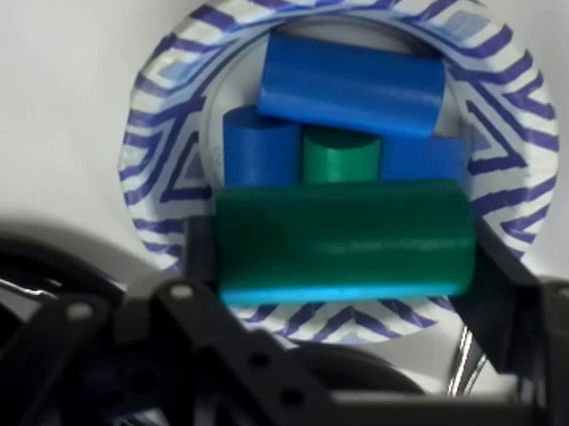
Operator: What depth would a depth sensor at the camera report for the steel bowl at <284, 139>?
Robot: No steel bowl in this image
Operator: Can the camera see the lighter green block right now? Write 1 for yes and 0 for no.
Robot: 1
Operator: Determine whether the point at <261, 178> is positioned farther from the camera than the dark green cylindrical block at <341, 227>. Write 1 for yes and 0 for no.
Robot: 1
Operator: dist the point at <454, 59> to the blue-and-white patterned bowl at <510, 96>?
Robot: Approx. 1 inch
